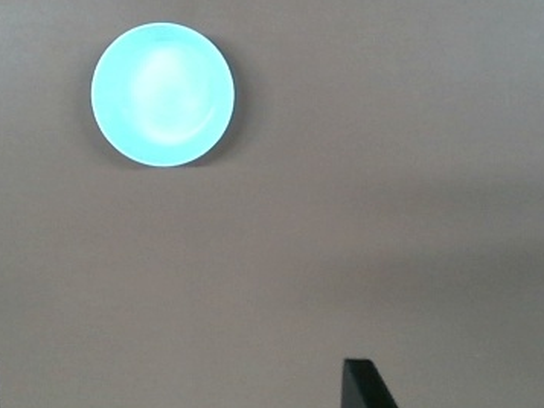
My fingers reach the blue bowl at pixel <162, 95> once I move 3 cm left, 7 cm up and 38 cm forward.
